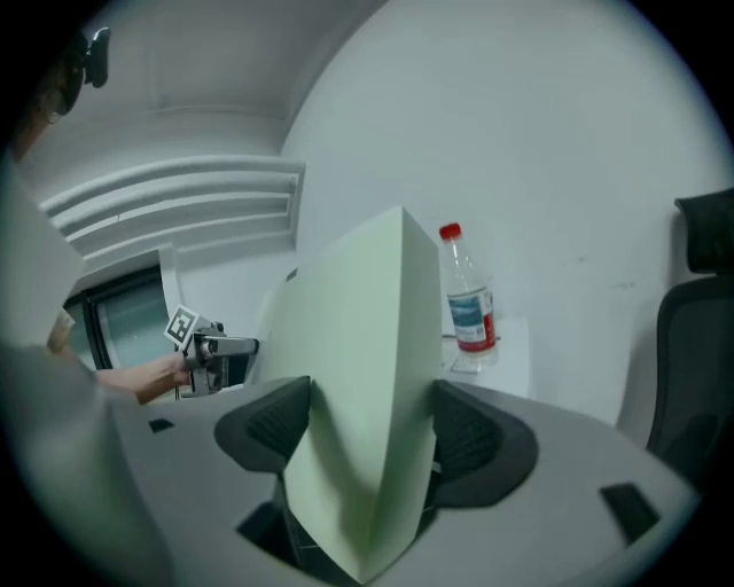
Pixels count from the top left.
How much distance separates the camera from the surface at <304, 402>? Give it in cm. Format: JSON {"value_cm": 8.4}
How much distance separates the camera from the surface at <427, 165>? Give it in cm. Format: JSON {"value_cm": 46.4}
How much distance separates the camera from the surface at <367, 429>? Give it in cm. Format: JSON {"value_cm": 6.3}
